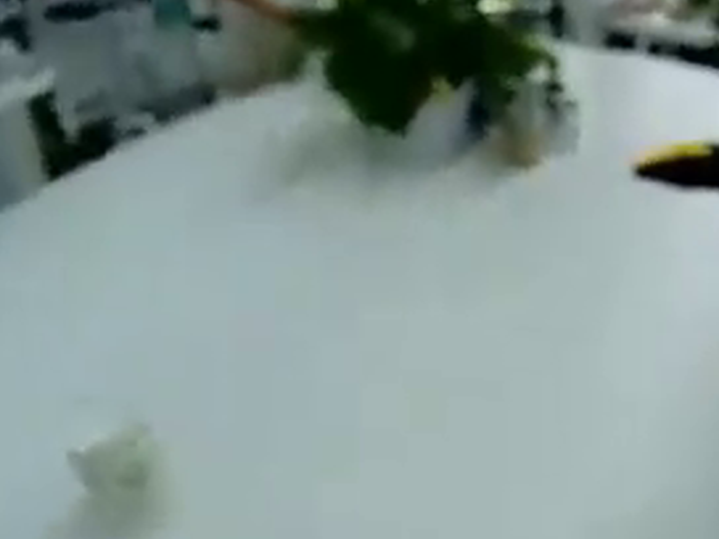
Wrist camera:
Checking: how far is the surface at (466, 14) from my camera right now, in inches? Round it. roughly 27in
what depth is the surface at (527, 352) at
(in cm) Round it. roughly 45cm
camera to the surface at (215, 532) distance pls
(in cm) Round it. roughly 33cm
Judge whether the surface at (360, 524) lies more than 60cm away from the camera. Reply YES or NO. NO
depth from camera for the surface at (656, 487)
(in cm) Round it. roughly 32cm
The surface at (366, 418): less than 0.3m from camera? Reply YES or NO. NO
